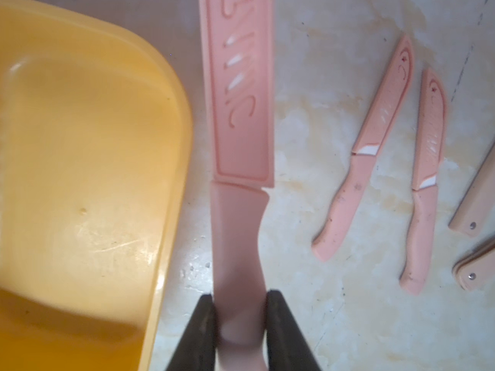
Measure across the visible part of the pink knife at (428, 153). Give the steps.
Actual size: about 16.8 cm
Endpoints: (413, 294), (437, 76)
Apparent size = sqrt((437 - 413)^2 + (294 - 76)^2) = 219 px
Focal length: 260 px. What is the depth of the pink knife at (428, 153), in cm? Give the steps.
Depth = focal length * actual size / apparent size = 260 * 16.8 / 219 = 19.9 cm
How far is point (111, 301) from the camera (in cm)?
22.1
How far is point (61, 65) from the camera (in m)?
0.191
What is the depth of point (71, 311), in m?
0.222
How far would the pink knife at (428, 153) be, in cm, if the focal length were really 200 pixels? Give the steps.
Depth = focal length * actual size / apparent size = 200 * 16.8 / 219 = 15.3 cm
